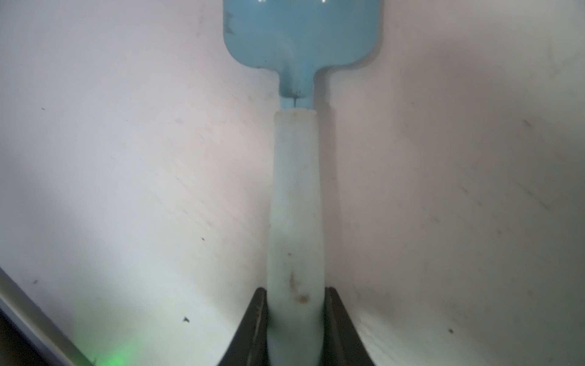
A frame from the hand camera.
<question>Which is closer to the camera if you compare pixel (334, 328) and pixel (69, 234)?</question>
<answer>pixel (334, 328)</answer>
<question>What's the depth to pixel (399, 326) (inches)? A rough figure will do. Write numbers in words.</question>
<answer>four inches</answer>
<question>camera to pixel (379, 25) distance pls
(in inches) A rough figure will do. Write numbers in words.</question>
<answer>three inches</answer>
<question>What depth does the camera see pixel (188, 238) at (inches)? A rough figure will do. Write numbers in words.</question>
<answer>four inches</answer>
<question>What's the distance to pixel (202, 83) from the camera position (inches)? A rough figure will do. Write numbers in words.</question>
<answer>four inches</answer>
